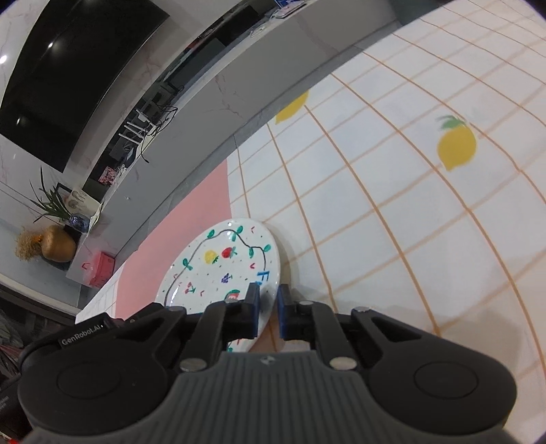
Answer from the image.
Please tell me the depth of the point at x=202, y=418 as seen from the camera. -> 0.038 metres
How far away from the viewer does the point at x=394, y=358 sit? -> 0.055 metres
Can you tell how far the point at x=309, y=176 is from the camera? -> 0.205 metres
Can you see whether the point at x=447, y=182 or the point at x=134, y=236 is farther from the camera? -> the point at x=134, y=236
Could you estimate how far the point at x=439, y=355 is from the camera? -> 0.052 metres
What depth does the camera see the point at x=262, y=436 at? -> 0.035 metres
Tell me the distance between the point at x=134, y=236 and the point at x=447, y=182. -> 1.802 metres
